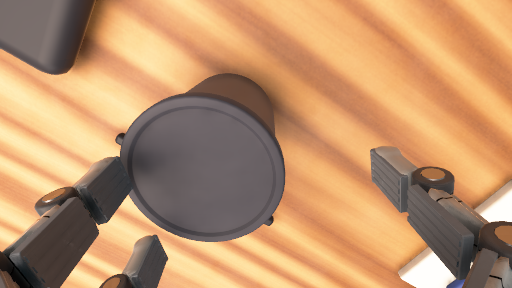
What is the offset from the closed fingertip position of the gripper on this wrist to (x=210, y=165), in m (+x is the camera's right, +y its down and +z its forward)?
(-0.025, -0.013, -0.001)

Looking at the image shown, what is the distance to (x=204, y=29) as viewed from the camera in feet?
0.734

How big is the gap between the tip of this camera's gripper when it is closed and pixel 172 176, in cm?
4.8

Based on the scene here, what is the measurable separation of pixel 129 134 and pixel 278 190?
0.086 m

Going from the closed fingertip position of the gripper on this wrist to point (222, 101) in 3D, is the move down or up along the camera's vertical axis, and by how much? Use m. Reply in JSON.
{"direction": "up", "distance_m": 0.046}

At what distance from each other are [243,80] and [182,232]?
12.3 cm

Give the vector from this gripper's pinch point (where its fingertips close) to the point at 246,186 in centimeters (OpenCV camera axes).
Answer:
(-0.5, -0.1, 0.3)

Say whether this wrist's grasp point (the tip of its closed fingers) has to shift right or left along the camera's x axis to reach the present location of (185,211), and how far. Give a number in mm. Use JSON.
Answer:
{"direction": "left", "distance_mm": 43}

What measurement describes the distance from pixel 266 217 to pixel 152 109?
0.088 m

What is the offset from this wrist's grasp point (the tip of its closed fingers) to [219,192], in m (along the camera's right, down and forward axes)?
(-0.021, 0.003, 0.006)

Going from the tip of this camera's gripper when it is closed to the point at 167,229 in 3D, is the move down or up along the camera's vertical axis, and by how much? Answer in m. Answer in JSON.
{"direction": "down", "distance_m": 0.028}

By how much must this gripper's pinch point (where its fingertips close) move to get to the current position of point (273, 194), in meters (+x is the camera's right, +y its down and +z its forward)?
(0.010, 0.004, 0.002)

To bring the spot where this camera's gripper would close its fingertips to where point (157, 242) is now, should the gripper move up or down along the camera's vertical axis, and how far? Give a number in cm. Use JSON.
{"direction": "down", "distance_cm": 3.3}

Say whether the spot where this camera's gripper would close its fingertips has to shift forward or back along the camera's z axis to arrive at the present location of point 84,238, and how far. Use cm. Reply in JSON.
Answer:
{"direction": "back", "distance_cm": 4.5}

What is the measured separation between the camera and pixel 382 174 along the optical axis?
0.437ft

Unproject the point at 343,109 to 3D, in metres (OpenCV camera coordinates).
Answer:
(0.079, -0.031, 0.244)

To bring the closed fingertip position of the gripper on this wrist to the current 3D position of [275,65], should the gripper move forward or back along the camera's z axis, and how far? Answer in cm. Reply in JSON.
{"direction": "forward", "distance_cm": 8.0}

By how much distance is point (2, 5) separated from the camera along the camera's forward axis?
195 millimetres

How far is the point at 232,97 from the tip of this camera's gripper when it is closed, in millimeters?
55

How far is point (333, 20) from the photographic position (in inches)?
8.48
